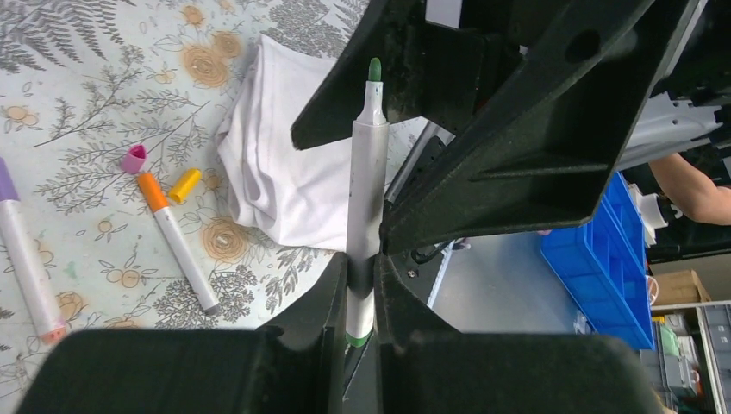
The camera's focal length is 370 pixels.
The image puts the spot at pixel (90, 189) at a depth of 10.5 inches.
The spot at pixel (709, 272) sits 157.2 inches from the camera.
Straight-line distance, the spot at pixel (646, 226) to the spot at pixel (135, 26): 55.9 inches.
